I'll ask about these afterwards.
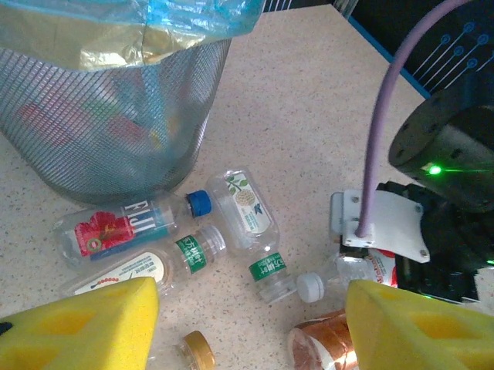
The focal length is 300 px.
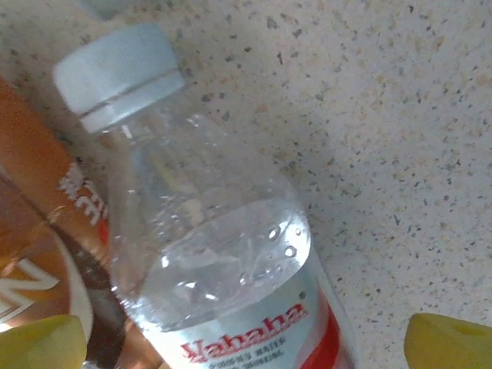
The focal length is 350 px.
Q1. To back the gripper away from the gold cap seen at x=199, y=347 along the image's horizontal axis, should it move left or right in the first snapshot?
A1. Right

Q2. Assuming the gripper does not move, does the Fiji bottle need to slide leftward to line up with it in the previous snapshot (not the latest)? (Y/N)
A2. N

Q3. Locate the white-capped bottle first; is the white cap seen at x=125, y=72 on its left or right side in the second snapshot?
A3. Left

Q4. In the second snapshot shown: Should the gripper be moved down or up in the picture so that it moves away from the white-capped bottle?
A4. Down

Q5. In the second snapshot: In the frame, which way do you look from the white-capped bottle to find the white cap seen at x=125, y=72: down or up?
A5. Up

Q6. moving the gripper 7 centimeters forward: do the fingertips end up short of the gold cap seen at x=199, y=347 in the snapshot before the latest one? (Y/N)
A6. Y

